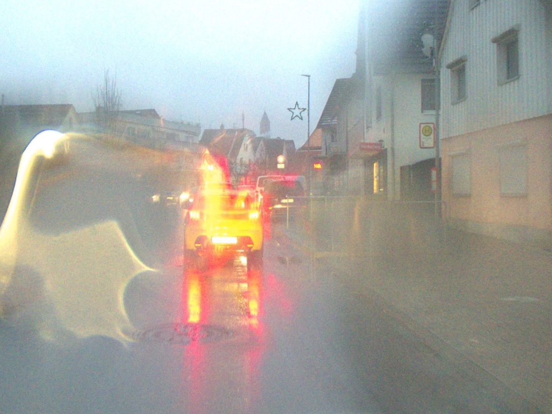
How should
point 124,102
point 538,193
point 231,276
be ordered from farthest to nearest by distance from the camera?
point 124,102 → point 538,193 → point 231,276

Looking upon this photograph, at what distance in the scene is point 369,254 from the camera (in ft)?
51.6

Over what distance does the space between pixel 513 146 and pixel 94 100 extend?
30.5 meters

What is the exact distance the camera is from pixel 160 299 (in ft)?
32.3

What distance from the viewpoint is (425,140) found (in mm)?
23276

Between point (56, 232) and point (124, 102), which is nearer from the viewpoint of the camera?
point (56, 232)

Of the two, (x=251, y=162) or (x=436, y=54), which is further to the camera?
(x=251, y=162)

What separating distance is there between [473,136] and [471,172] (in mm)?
993

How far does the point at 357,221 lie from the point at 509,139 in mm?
6426

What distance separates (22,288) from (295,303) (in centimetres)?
430

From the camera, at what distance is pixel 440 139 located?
23.3m

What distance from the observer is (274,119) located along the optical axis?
58.2m

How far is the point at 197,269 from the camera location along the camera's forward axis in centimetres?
1464

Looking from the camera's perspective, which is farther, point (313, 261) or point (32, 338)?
point (313, 261)

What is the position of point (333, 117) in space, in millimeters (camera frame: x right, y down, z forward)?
(4623, -6803, 58023)

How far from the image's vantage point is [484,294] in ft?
33.1

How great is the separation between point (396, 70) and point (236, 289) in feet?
53.2

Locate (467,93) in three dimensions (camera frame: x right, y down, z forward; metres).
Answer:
(5.54, -3.15, 21.10)

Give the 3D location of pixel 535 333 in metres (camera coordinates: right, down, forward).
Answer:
(2.65, 1.23, 7.57)

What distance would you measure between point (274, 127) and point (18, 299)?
160 feet

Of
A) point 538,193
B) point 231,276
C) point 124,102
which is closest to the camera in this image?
point 231,276

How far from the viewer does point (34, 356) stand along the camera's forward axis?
6612 mm

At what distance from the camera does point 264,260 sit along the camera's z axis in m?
14.7
